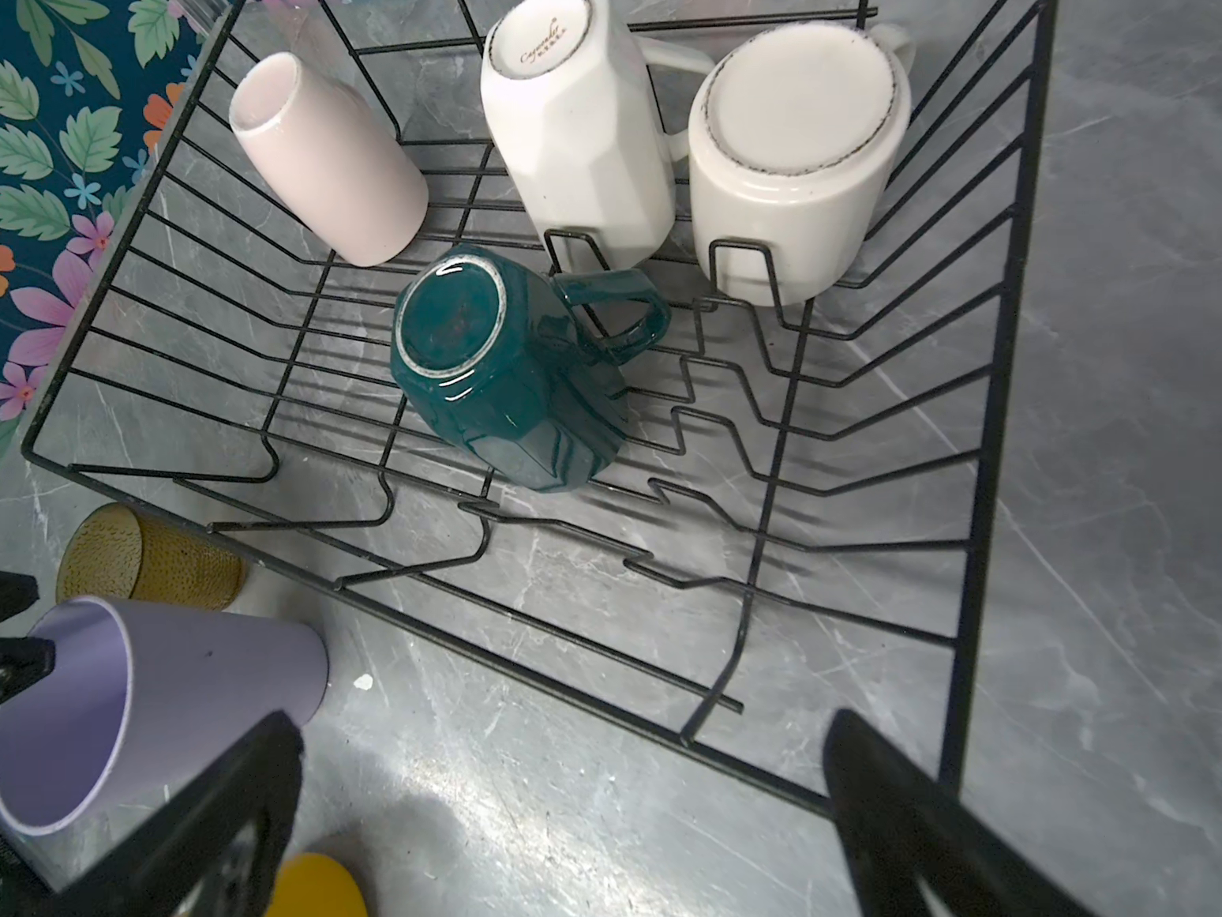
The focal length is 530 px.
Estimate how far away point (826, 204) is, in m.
0.204
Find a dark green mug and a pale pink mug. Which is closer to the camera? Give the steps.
Dark green mug: pixel (507, 379), depth ≈ 19.3 cm
Pale pink mug: pixel (328, 159), depth ≈ 30.8 cm
Depths: 19.3 < 30.8
Closer to the camera: dark green mug
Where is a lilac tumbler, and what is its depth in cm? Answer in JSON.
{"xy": [166, 678], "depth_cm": 23.0}
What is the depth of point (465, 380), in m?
0.190
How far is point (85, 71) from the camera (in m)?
0.560
